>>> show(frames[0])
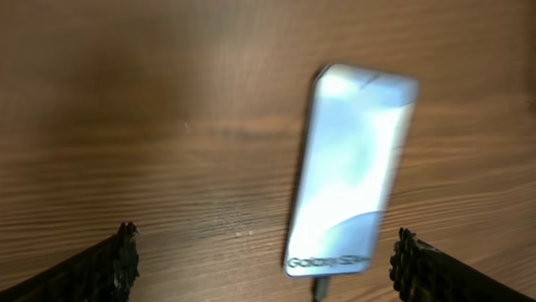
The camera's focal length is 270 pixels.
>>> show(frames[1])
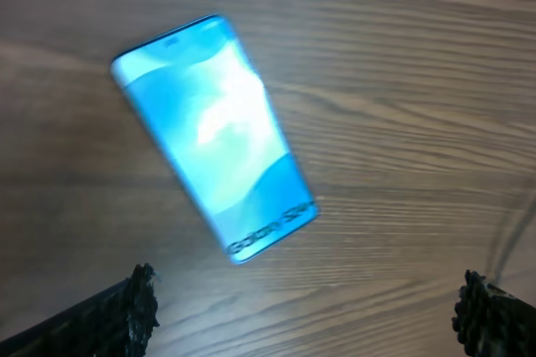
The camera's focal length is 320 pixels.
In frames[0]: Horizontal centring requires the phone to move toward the left.
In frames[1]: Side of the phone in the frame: left.
